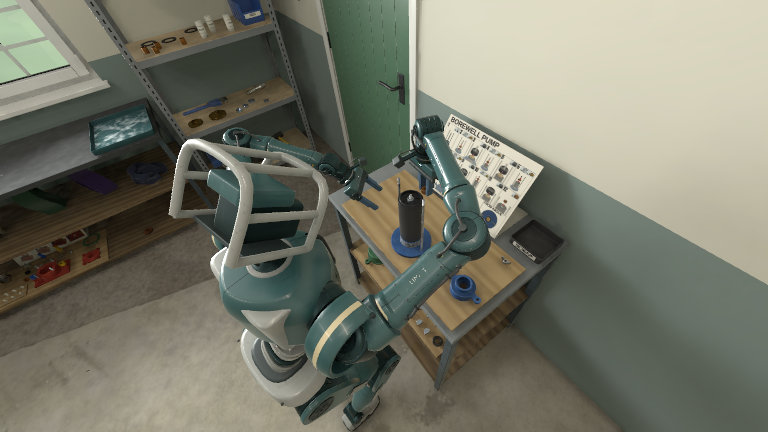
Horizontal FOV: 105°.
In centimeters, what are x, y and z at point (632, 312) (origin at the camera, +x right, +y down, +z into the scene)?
(83.5, 32.4, 100.7)

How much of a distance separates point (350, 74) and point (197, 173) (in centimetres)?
152.8

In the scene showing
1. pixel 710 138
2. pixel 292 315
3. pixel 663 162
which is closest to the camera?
pixel 292 315

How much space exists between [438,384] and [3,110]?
9.671 feet

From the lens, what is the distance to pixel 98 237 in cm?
221.5

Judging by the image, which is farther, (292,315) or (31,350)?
(31,350)

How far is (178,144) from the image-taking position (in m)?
2.436

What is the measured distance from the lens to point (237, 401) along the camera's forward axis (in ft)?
5.046

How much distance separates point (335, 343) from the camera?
21.17 inches

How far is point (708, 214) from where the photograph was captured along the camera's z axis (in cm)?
70.4

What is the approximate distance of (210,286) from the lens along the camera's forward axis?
198.5 cm

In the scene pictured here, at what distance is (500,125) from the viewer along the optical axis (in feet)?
3.537

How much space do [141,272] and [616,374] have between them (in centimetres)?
279.6

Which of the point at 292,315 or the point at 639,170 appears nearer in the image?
the point at 292,315

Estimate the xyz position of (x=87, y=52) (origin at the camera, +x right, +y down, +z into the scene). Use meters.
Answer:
(-1.844, -1.017, 1.863)

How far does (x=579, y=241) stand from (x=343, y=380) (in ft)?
3.039

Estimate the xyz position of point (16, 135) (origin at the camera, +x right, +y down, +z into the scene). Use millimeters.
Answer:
(-2330, -510, 1898)

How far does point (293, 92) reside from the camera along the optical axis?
237.9 cm

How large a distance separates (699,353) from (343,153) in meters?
2.398

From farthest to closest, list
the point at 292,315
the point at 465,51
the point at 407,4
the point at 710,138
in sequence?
1. the point at 407,4
2. the point at 465,51
3. the point at 710,138
4. the point at 292,315

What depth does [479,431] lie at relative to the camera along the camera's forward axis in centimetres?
138.6

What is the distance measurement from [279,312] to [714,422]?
4.578 feet

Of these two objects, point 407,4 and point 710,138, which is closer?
point 710,138
